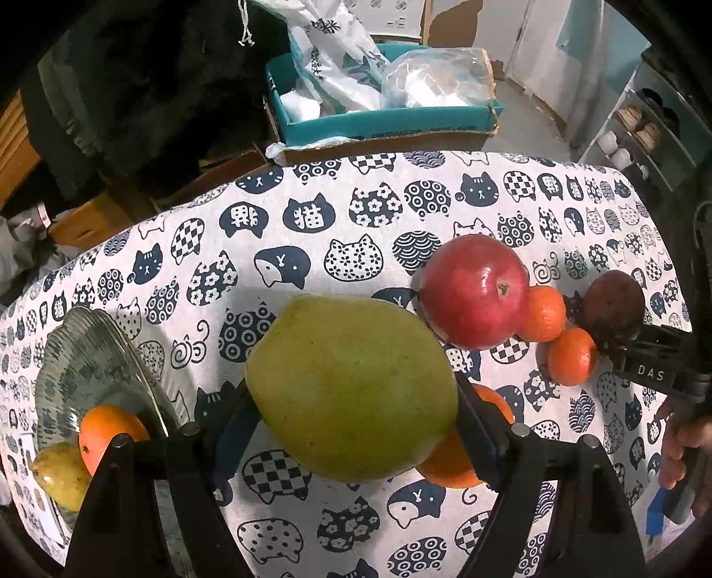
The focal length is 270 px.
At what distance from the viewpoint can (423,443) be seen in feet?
0.241

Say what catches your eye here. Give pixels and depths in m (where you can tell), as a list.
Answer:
- large green pear (352, 387): 0.069 m
- shoe rack (641, 129)
- teal cardboard box (383, 120): 0.295 m
- small yellow-green fruit (60, 476)
- cat-print tablecloth (312, 231): 0.192 m
- glass plate (89, 369)

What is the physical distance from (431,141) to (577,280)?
282 mm

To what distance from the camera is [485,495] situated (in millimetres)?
137

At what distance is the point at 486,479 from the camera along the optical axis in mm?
62

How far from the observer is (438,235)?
0.664 feet

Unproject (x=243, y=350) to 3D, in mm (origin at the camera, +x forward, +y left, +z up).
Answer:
(149, 65, -29)

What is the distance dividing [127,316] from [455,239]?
0.253 metres

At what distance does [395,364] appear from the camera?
0.240 feet

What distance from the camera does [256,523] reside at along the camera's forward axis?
0.112m

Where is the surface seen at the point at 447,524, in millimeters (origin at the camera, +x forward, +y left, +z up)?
(128, -62, -149)

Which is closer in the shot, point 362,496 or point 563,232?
point 362,496

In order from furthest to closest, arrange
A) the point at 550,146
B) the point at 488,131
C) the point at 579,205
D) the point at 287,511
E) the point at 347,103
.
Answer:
the point at 550,146
the point at 488,131
the point at 347,103
the point at 579,205
the point at 287,511

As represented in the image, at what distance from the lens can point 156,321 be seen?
165 mm

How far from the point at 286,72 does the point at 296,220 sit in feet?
1.234

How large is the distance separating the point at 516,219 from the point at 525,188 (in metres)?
0.041

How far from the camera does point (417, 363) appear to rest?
0.076m

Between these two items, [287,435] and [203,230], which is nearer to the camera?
[287,435]
